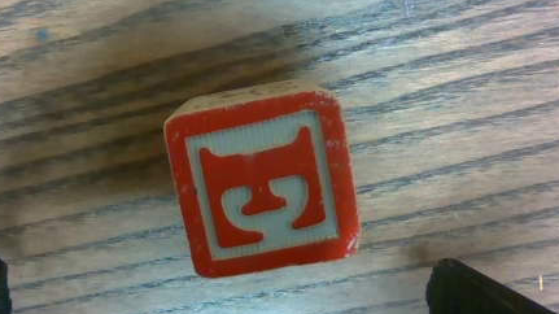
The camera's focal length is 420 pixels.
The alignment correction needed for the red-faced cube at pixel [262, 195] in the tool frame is 6 mm to the right and 30 mm up.
